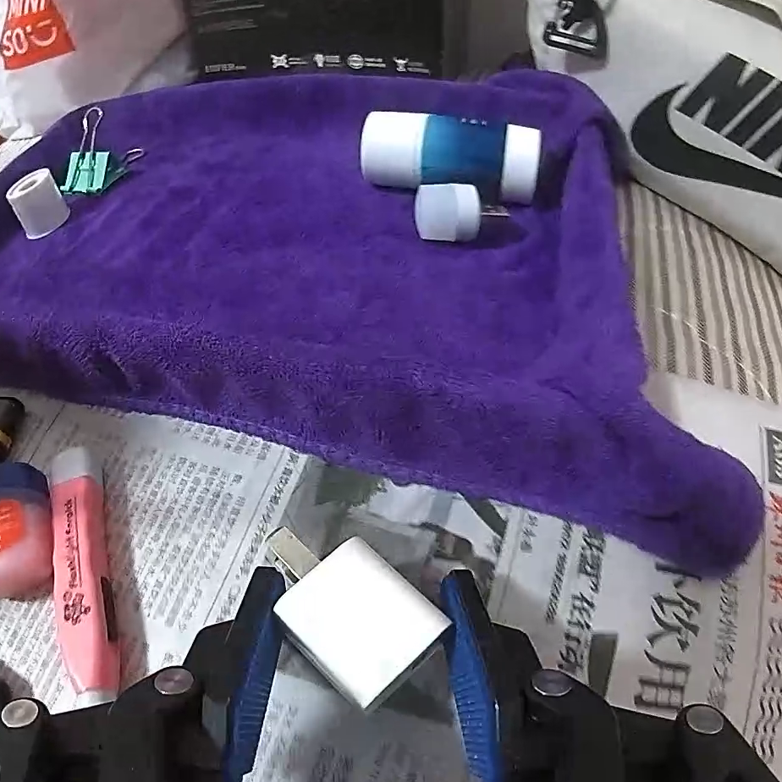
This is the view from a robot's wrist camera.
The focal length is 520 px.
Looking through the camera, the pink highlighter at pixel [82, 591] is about 12.1 centimeters away.
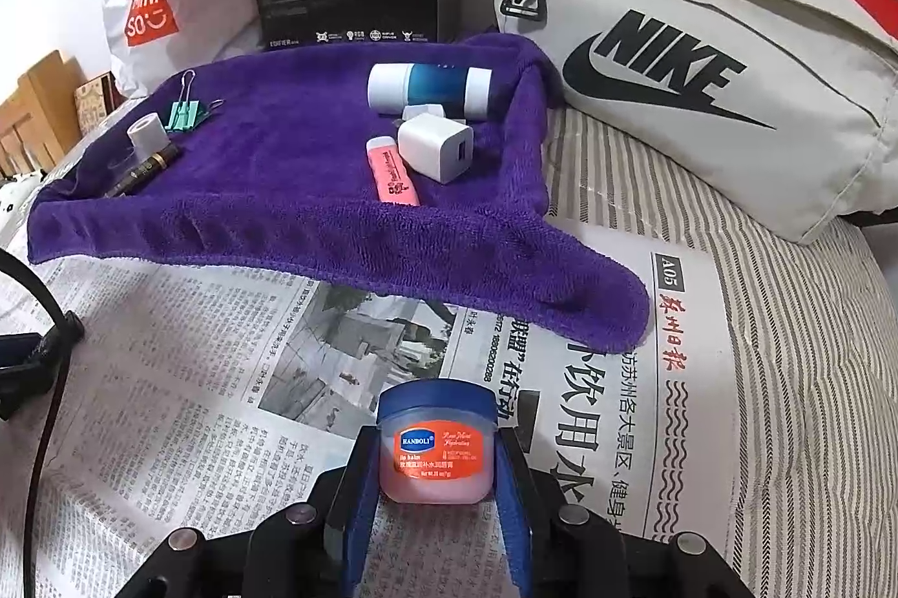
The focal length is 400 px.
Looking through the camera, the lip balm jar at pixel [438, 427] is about 10.9 centimeters away.
